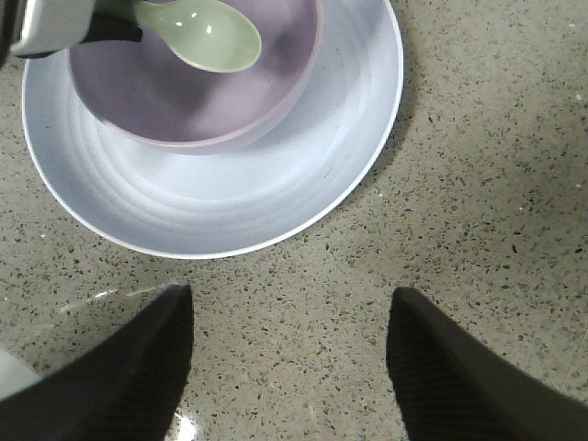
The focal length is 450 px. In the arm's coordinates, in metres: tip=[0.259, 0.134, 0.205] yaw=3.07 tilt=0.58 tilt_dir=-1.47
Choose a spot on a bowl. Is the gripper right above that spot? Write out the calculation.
Bowl: at (172, 106)
Going straight down, the gripper lands at: (314, 307)
Offset right in the image ≈ -0.087 m
Offset up in the image ≈ 0.118 m
Image right, in the arm's axes = (cos(yaw), sin(yaw)) = (cos(3.07), sin(3.07)) = (-0.997, 0.072)
Image up, in the arm's axes = (-sin(yaw), cos(yaw)) = (-0.072, -0.997)
Move = offset right × image right + offset up × image up = -0.087 × (-0.997, 0.072) + 0.118 × (-0.072, -0.997) = (0.078, -0.124) m
Goal = tip + move = (0.259, 0.134) + (0.078, -0.124) = (0.337, 0.010) m
Distance to move = √(0.078² + (-0.124)²) = 0.146 m
Lined up (within 0.02 m)? 0.146 ≥ 0.02, so no
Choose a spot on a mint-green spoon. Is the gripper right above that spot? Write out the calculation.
Mint-green spoon: at (207, 32)
Going straight down, the gripper lands at: (314, 307)
Offset right in the image ≈ -0.050 m
Offset up in the image ≈ 0.131 m
Image right, in the arm's axes = (cos(yaw), sin(yaw)) = (cos(3.07), sin(3.07)) = (-0.997, 0.072)
Image up, in the arm's axes = (-sin(yaw), cos(yaw)) = (-0.072, -0.997)
Move = offset right × image right + offset up × image up = -0.050 × (-0.997, 0.072) + 0.131 × (-0.072, -0.997) = (0.040, -0.134) m
Goal = tip + move = (0.259, 0.134) + (0.040, -0.134) = (0.299, 0.000) m
Distance to move = √(0.040² + (-0.134)²) = 0.140 m
Lined up (within 0.02 m)? 0.140 ≥ 0.02, so no
